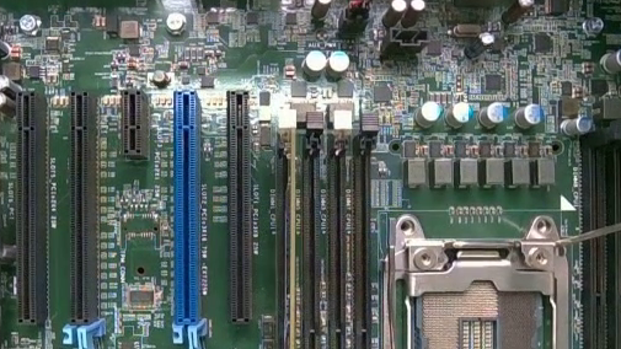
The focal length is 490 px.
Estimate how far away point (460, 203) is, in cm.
19.5
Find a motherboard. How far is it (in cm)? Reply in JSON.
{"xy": [237, 182], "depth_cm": 19.0}
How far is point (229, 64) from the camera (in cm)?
19.4
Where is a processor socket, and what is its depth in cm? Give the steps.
Pixel: (478, 311)
Opposite edges: (385, 335), (568, 336)
Apparent size = sqrt((568 - 385)^2 + (336 - 335)^2) = 183 px
Physical size ≈ 7.6 cm
Distance = focal length * physical size / apparent size = 490 * 7.6 / 183 = 20.3 cm
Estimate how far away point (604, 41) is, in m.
0.198
